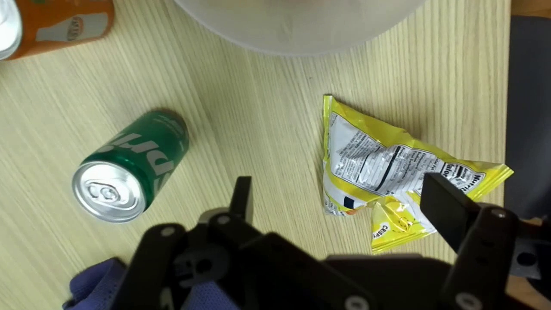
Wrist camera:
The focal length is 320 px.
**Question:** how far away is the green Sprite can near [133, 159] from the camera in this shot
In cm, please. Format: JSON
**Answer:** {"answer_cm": 22.6}

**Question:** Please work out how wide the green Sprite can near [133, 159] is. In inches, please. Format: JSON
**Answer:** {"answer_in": 2.2}

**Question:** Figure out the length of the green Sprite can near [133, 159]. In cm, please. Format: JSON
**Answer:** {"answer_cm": 10.8}

